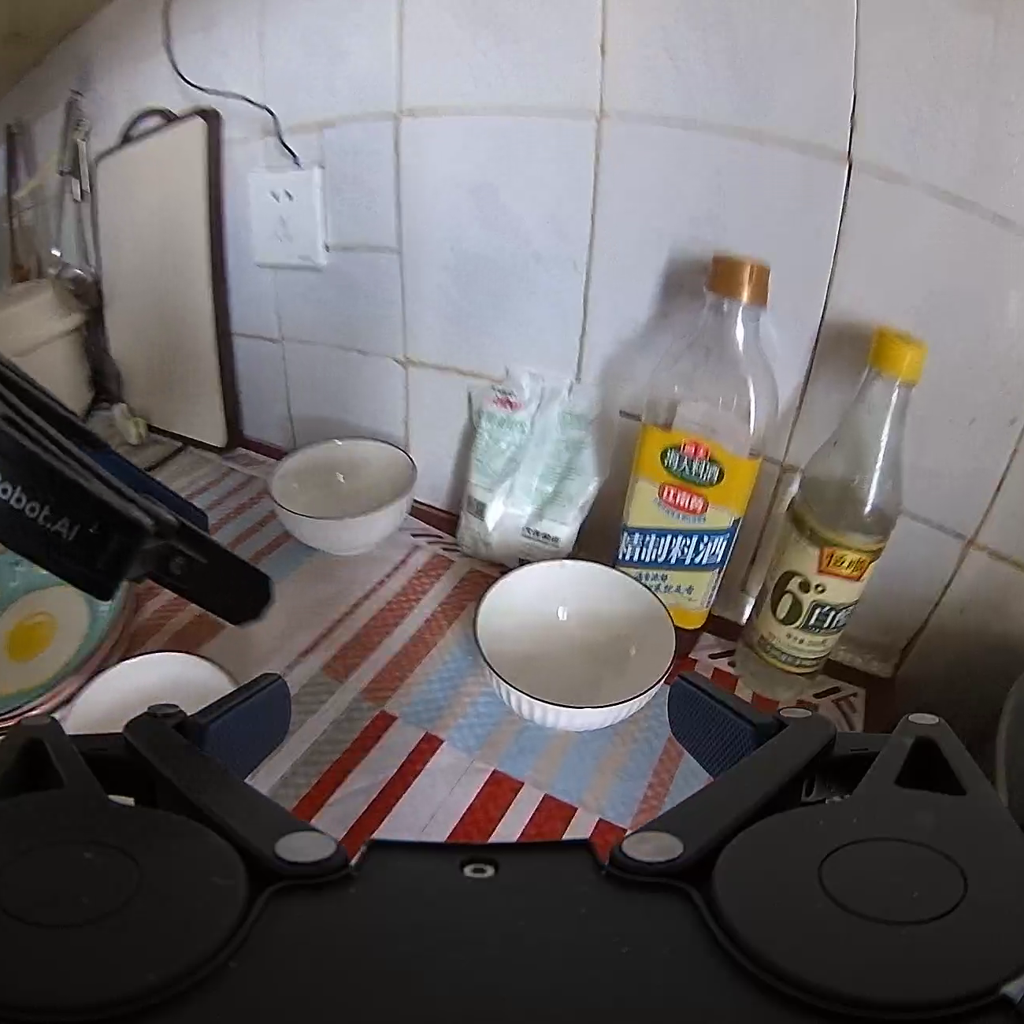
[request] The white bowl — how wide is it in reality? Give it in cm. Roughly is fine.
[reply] Approximately 12 centimetres
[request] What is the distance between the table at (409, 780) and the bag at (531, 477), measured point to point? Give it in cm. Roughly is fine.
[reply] Approximately 22 centimetres
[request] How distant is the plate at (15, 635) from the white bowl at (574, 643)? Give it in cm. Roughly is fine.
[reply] Approximately 42 centimetres
